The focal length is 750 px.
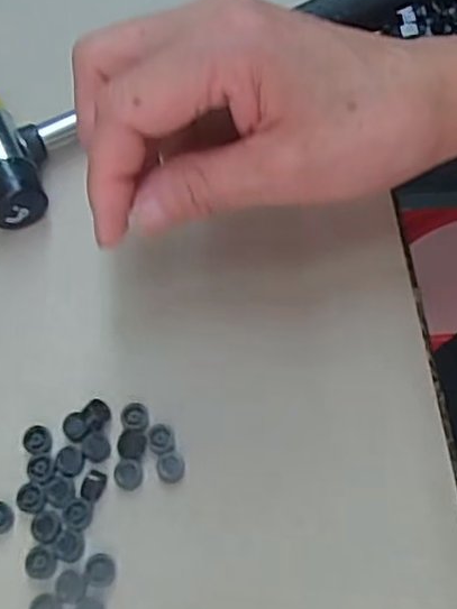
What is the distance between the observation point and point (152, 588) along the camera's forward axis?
23.7cm

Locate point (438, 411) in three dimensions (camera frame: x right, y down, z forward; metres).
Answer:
(0.071, 0.035, 0.259)

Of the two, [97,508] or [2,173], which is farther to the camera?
[2,173]

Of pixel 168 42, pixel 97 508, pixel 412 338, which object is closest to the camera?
pixel 168 42

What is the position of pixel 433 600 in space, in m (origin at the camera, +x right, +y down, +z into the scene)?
(0.061, 0.086, 0.234)

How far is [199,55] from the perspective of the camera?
0.691ft

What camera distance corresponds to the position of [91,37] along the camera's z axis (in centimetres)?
23.4

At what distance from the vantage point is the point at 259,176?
0.225 m

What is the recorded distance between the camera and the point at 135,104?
21.4 cm

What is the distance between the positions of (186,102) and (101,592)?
148mm

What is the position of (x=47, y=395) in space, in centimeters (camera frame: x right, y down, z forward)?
(-6.2, 3.0, 26.3)

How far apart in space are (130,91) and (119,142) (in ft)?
0.053

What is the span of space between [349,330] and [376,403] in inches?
1.10

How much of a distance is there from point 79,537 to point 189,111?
13.4cm

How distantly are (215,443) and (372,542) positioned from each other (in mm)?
57

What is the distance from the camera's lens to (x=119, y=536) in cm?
24.2

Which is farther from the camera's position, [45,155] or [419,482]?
[45,155]

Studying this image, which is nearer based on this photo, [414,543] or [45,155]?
[414,543]

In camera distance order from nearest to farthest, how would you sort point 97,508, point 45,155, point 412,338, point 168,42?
point 168,42 → point 97,508 → point 412,338 → point 45,155

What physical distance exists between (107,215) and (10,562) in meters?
0.109

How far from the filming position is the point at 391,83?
221 mm

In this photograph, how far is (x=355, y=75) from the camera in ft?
0.714

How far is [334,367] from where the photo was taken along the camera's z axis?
0.267 m
